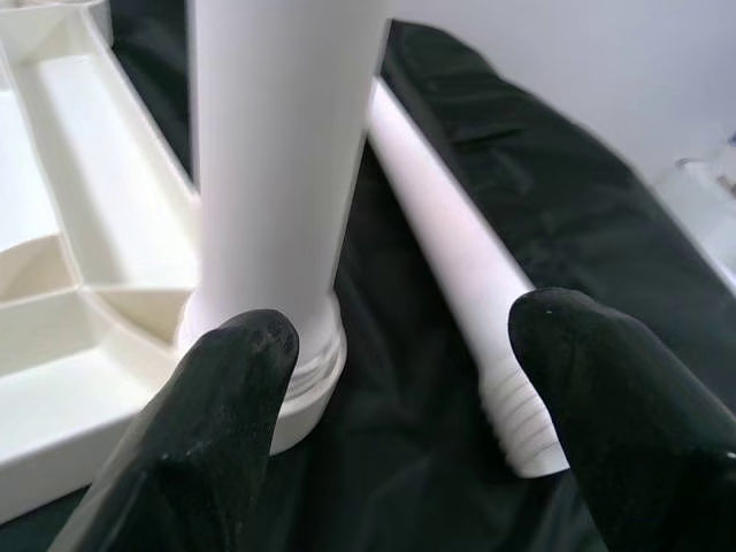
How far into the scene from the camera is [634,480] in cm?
6.3

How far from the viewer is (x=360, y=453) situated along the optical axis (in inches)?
6.34

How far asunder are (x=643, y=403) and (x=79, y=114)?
297mm

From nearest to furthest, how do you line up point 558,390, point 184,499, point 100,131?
point 184,499 → point 558,390 → point 100,131

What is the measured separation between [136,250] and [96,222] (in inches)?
0.93

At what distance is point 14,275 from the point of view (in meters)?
0.162

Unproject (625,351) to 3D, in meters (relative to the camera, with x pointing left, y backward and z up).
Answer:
(-0.038, -0.068, -0.012)

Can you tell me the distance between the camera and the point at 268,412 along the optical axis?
85mm

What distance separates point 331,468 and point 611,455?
0.107m

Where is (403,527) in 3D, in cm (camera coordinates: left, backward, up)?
(-1.1, -14.7, -8.2)

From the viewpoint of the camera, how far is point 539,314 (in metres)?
0.089

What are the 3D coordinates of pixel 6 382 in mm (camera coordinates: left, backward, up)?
(117, -149, -36)

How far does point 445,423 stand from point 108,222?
168 mm

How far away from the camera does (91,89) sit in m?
0.278

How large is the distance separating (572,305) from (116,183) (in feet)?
0.721

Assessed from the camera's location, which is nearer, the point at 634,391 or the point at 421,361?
the point at 634,391

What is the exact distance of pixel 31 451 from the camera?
4.52 inches

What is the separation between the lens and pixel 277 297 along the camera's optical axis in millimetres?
123

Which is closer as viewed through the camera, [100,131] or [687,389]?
[687,389]

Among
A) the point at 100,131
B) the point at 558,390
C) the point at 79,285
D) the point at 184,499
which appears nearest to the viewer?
the point at 184,499

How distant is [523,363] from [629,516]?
1.38 inches

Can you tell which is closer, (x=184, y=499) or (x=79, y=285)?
(x=184, y=499)

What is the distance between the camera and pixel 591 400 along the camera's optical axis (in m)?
0.073
